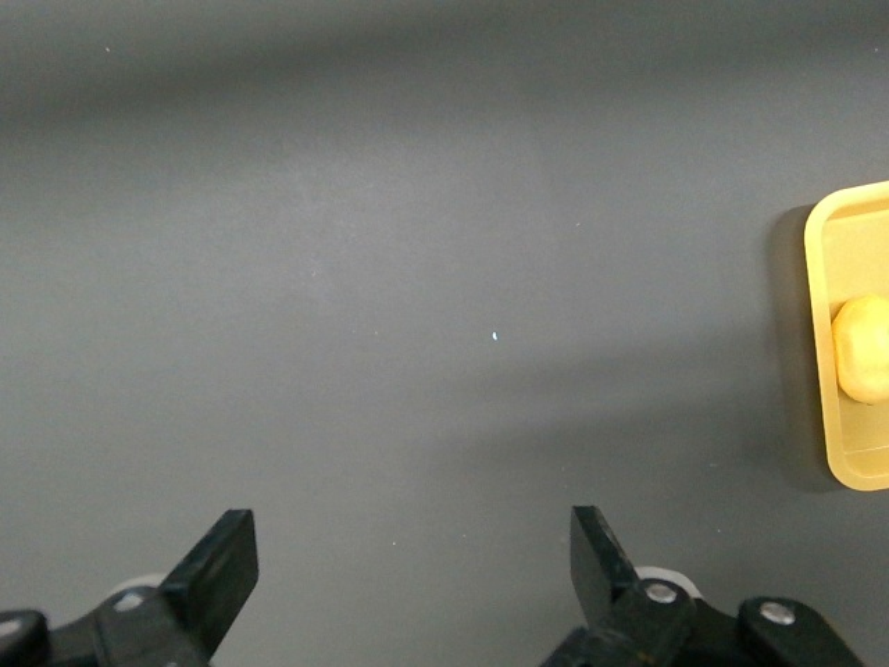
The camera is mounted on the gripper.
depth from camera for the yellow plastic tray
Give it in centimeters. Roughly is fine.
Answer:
around 47 cm
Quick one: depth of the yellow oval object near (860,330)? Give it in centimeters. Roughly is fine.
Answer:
around 44 cm
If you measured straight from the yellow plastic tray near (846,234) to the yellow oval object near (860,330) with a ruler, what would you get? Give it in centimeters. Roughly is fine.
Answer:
around 9 cm
